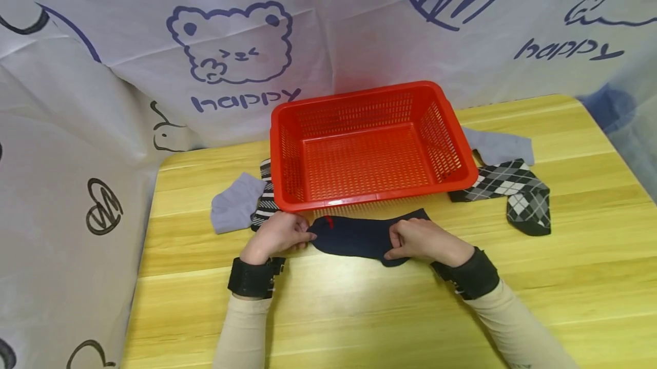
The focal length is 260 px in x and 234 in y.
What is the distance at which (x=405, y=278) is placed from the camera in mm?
469

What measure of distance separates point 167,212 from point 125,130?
20.3 cm

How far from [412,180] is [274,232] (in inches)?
12.34

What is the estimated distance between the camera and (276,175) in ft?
1.53

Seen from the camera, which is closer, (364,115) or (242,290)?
(242,290)

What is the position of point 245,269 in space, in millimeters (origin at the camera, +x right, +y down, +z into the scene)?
(-124, 137, 374)

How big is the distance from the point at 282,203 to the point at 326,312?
0.755ft

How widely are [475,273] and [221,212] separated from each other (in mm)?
482

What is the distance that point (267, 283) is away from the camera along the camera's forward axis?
0.39m

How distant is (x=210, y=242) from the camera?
0.54 metres

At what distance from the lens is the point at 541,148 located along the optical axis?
21.33 inches

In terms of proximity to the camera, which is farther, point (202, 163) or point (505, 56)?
point (202, 163)

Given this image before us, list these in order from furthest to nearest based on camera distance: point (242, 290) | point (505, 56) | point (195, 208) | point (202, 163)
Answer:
1. point (202, 163)
2. point (195, 208)
3. point (505, 56)
4. point (242, 290)

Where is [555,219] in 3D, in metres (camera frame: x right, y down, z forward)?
(0.420, 0.072, 0.481)

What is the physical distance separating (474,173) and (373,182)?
0.20 metres

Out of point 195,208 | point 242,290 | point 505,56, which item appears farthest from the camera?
point 195,208

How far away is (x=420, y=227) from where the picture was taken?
41.4cm

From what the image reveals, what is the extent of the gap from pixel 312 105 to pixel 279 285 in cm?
40.3

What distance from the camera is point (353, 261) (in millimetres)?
491

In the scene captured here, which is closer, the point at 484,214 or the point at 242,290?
the point at 242,290

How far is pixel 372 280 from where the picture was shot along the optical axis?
47.3 cm

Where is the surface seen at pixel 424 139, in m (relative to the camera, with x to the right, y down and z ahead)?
(0.206, -0.109, 0.566)

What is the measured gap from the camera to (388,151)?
1.940ft
